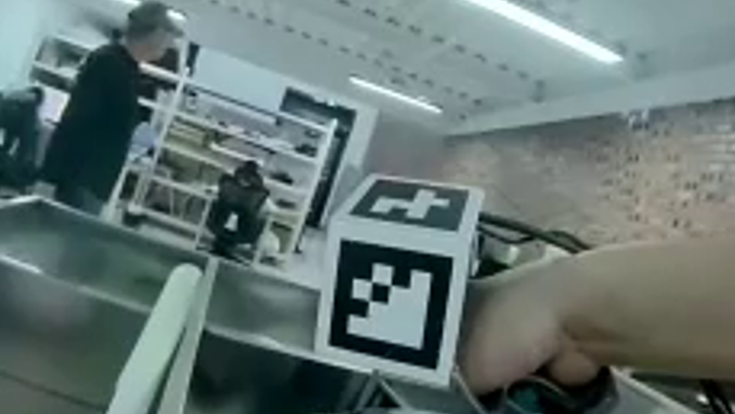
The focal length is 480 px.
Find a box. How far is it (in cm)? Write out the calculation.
Location: (402, 242)
Edge pixels: (329, 268), (462, 287)
Size in the image = √((462 − 329)² + (287 − 268)²) = 134 px
Real size ≈ 6.1 cm
Distance from the camera = focal length × real size ÷ size in the image = 480 × 6.1 ÷ 134 = 21.9 cm
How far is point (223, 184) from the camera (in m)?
3.82
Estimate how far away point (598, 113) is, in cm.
336.2
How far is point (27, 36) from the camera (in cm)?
434.5
